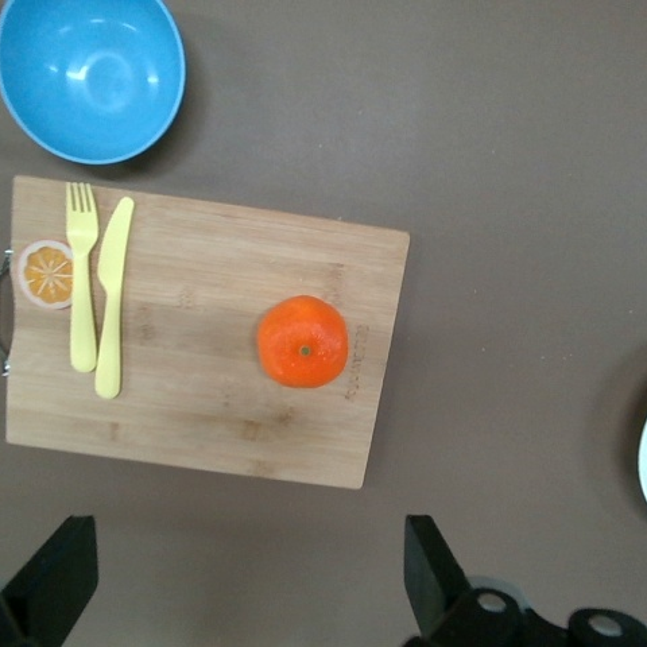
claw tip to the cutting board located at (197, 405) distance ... 309 millimeters.
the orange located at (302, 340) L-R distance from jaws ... Right by 23 millimeters.
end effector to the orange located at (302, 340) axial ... 232 millimeters.
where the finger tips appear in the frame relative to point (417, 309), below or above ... Below.
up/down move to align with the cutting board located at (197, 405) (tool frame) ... Down by 32 millimeters.
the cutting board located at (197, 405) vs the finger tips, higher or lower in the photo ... Higher.
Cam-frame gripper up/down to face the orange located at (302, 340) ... Up.
